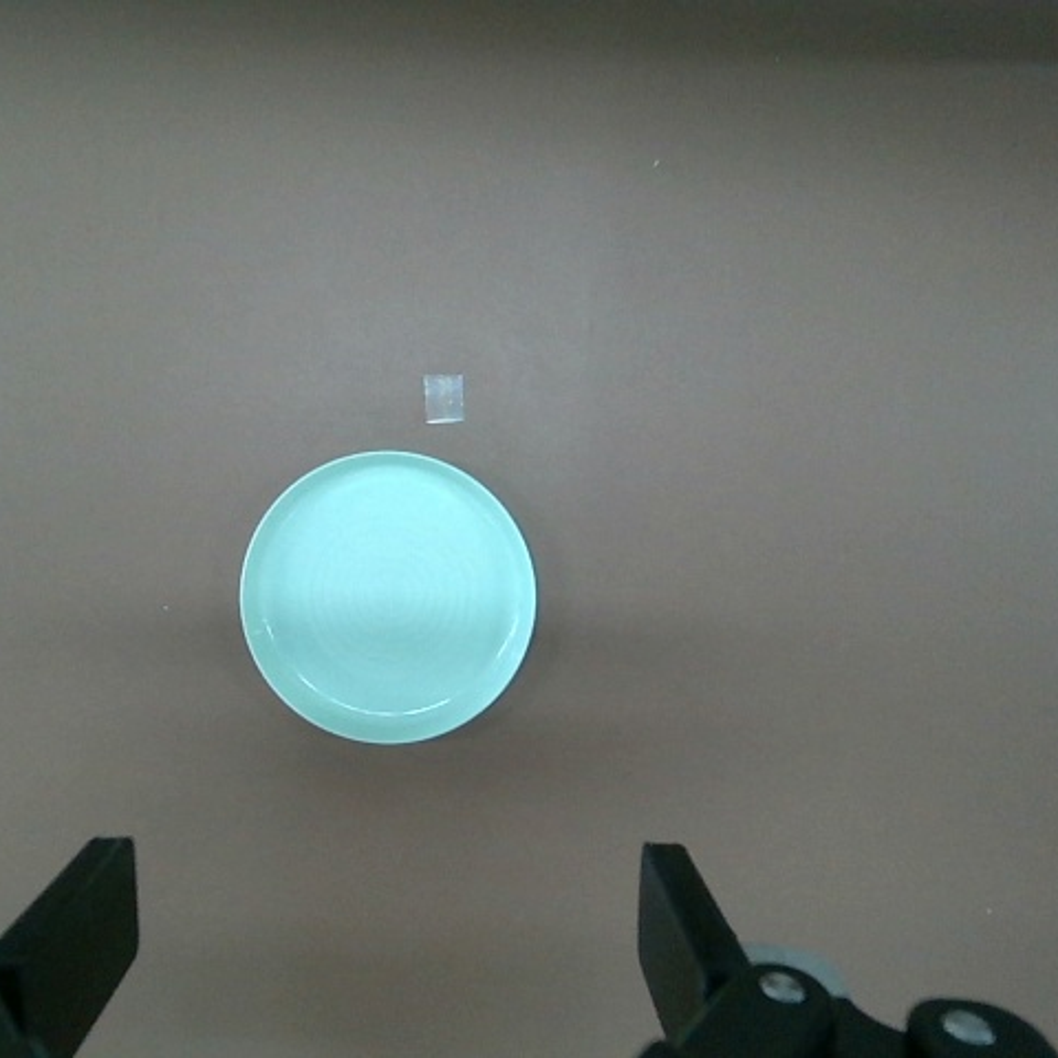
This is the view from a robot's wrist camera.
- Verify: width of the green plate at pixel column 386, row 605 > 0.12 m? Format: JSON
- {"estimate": true}
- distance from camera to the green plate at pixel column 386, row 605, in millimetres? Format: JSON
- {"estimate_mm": 551}
